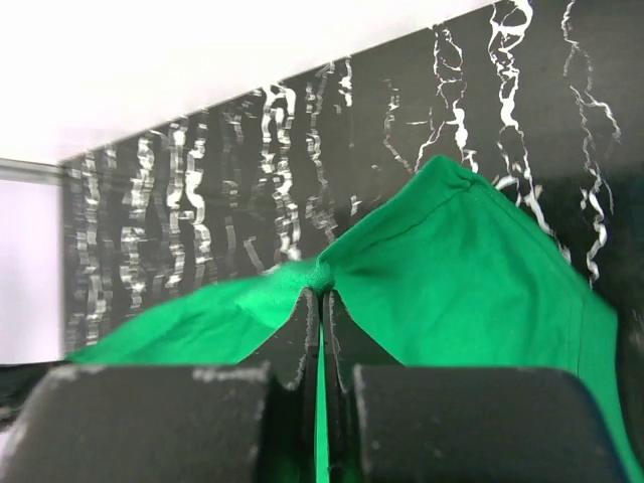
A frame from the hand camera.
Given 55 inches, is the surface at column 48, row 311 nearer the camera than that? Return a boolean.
True
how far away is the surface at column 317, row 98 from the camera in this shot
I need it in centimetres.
36.3 centimetres.
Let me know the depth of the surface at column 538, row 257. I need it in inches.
9.7 inches.
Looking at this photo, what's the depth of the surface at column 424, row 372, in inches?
1.3 inches.
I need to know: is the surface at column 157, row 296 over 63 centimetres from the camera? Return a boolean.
False
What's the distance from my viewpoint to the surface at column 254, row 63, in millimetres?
358 millimetres.
